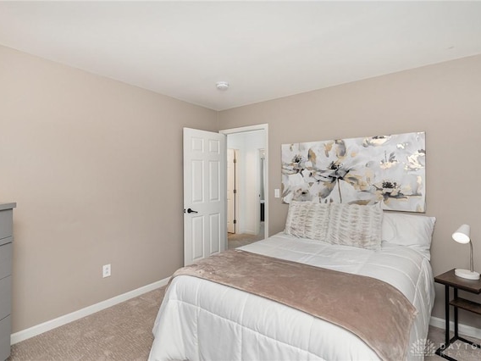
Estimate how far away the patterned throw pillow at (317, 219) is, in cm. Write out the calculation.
Opposite edges: (319, 203), (316, 240)
Physical size ≈ 38.0 cm
Size in the image = √((319 − 316)² + (240 − 203)²) = 37 px
Focal length ≈ 270 px
Depth = focal length × physical size ÷ size in the image = 270 × 38.0 ÷ 37 = 277.3 cm
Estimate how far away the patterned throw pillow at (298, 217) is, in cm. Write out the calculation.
Opposite edges: (300, 201), (294, 236)
Physical size ≈ 38.4 cm
Size in the image = √((300 − 294)² + (236 − 201)²) = 36 px
Depth = focal length × physical size ÷ size in the image = 270 × 38.4 ÷ 36 = 288.0 cm
